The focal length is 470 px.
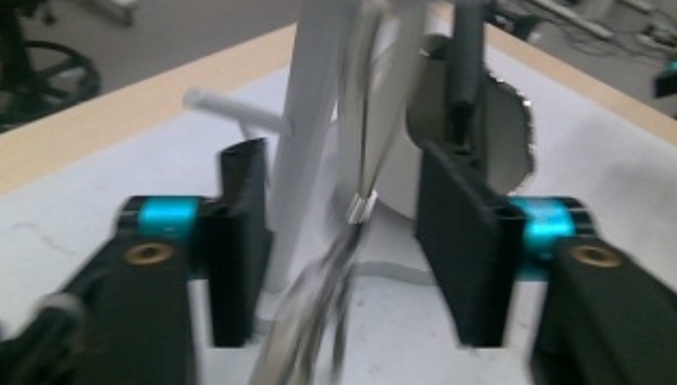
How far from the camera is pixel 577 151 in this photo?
474 mm

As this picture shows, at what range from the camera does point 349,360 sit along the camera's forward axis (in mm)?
269

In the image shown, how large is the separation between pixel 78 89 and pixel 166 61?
1.241 ft

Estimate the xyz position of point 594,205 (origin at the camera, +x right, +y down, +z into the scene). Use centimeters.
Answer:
(22.0, 1.1, 42.1)

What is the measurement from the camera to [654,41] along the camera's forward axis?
8.481 ft

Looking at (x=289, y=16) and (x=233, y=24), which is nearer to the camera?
(x=233, y=24)

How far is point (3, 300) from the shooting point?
0.239m

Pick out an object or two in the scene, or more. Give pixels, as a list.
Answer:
- metal spoon (364, 164)

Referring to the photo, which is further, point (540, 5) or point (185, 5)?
point (540, 5)

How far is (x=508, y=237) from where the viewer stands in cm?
7.8

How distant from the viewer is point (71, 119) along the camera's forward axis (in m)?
0.356

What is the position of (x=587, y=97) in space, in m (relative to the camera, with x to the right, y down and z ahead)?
(0.293, -0.112, 0.568)

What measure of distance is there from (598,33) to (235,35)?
6.266ft

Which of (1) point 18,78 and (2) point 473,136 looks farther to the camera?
(1) point 18,78

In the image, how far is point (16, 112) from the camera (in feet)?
3.477

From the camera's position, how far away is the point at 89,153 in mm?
330

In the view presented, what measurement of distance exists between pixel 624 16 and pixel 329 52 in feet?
10.567

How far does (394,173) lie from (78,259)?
0.196 meters
